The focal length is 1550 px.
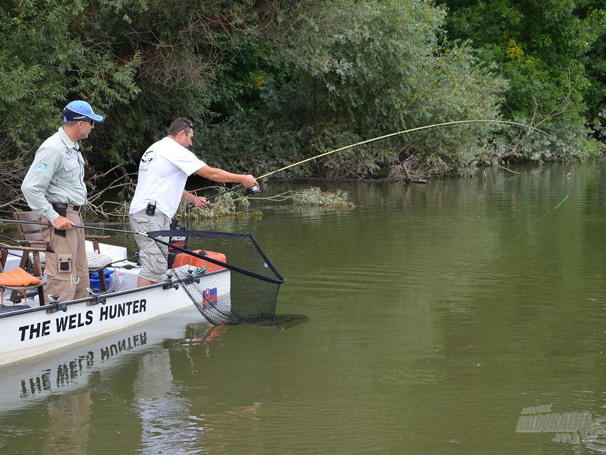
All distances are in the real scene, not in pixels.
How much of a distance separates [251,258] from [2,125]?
14.7m

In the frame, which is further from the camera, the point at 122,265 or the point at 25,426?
the point at 122,265

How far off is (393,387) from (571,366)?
1647 millimetres

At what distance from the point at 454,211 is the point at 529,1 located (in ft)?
129

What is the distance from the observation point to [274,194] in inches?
1584

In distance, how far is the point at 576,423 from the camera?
403 inches

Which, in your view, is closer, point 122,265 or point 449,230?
point 122,265

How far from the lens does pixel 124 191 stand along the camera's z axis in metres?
41.4

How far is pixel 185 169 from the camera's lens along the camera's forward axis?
14298 millimetres

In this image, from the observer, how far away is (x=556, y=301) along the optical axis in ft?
53.9

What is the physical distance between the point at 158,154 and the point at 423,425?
502cm

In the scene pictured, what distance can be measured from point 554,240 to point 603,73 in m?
54.6

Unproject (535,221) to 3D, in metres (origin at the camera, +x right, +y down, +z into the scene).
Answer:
(4.14, -0.10, 27.70)

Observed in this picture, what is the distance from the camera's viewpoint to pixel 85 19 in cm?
3080

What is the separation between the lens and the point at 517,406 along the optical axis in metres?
10.8

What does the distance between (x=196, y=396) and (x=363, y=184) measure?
108 feet

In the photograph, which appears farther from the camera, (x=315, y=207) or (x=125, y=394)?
(x=315, y=207)

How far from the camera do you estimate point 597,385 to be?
11522mm

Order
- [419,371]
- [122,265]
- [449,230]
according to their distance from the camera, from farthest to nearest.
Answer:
[449,230] → [122,265] → [419,371]

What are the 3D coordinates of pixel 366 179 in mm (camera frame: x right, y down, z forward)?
(1907, -1435, 46513)

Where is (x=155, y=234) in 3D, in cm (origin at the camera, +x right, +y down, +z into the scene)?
(-131, 6, 1383)

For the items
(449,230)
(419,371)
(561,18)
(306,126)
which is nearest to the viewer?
(419,371)

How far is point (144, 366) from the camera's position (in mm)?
12976
